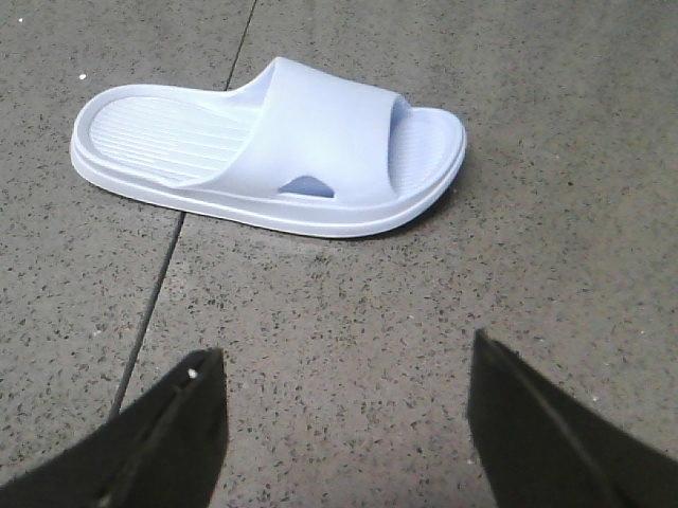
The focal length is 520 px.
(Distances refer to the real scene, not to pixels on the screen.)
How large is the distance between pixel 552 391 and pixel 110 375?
0.22 metres

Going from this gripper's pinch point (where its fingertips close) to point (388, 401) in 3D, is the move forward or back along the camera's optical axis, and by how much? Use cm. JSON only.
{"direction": "forward", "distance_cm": 12.8}

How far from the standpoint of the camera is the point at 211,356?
0.11 meters

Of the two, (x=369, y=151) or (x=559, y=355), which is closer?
(x=559, y=355)

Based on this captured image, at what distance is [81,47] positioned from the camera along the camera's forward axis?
16.66 inches

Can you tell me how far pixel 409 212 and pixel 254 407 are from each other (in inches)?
5.28

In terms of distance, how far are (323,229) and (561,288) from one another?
134 millimetres

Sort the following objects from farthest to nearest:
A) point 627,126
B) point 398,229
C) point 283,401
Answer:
1. point 627,126
2. point 398,229
3. point 283,401

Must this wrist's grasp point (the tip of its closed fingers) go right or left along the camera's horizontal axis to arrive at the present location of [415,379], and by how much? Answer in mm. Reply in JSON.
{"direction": "right", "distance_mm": 36}

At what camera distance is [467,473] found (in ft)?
0.74

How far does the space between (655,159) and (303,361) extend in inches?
10.68

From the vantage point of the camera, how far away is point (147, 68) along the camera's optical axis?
40.7 cm

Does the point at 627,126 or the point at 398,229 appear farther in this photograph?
the point at 627,126

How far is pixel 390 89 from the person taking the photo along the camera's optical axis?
1.295 feet

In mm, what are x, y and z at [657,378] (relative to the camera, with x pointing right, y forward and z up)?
(155, 253, -66)

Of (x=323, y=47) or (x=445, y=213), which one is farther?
(x=323, y=47)

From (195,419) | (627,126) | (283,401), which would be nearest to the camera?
(195,419)

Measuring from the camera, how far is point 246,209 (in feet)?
0.98

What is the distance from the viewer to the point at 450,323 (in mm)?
271

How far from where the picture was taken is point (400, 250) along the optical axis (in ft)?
0.99

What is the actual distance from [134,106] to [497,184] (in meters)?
0.24

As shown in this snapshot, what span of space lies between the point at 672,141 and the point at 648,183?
0.170 ft

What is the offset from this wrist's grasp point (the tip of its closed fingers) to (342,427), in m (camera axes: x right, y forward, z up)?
(0.000, 0.121, -0.052)

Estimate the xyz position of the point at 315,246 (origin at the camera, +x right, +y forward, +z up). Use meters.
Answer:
(-0.012, 0.302, -0.003)

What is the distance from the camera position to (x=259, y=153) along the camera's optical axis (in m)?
0.28

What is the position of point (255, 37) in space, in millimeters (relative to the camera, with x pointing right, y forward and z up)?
(-66, 435, 170)

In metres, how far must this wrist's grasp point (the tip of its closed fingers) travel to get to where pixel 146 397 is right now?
0.04
